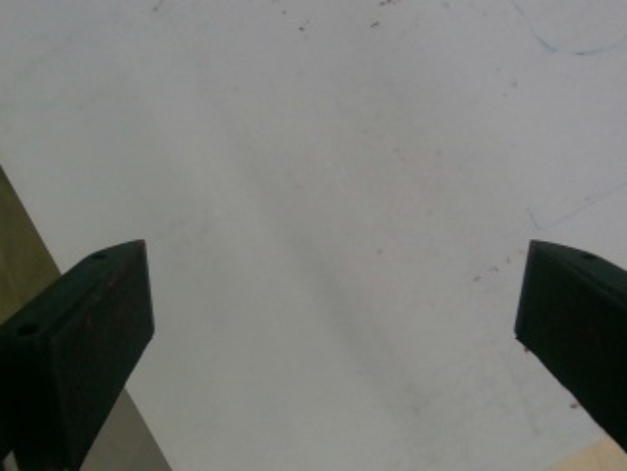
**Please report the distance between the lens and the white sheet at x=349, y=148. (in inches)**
Seen from the camera, the white sheet at x=349, y=148 lies at a depth of 9.6 in.

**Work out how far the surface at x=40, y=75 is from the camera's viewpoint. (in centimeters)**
In camera coordinates, the surface at x=40, y=75 has a depth of 23.3 cm.

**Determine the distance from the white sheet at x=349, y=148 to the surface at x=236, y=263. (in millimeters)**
Going straight from the white sheet at x=349, y=148 to the surface at x=236, y=263 covers 92 mm.

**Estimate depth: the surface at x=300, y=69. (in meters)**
Measured from the camera, the surface at x=300, y=69 is 0.241 m away.

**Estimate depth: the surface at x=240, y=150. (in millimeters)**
Seen from the camera, the surface at x=240, y=150 lies at a depth of 240 mm.

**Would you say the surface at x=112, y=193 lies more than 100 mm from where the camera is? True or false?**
True

